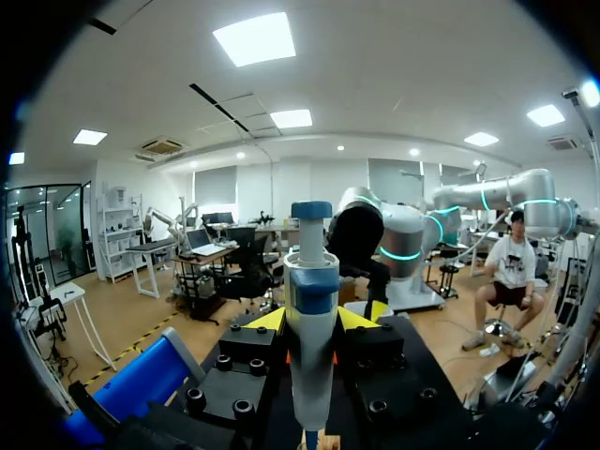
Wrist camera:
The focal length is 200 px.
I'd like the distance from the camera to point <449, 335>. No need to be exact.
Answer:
140 centimetres
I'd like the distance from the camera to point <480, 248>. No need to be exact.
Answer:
342 centimetres
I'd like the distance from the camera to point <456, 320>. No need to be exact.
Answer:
161 centimetres
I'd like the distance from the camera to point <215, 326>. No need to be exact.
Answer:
177 centimetres
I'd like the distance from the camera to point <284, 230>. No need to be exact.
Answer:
400 centimetres
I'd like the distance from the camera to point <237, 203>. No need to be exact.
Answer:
544 centimetres
